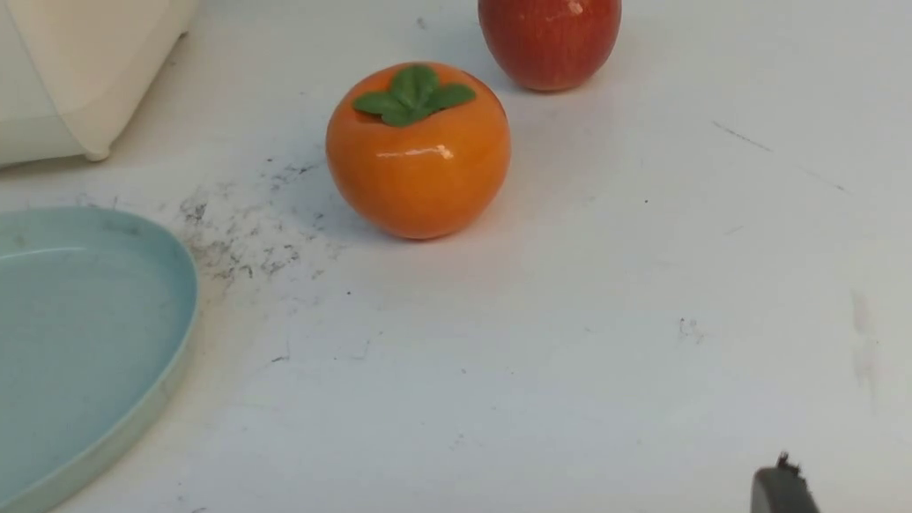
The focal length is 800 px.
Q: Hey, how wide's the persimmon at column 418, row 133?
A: 0.080 m
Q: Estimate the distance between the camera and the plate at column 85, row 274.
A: 0.365 m
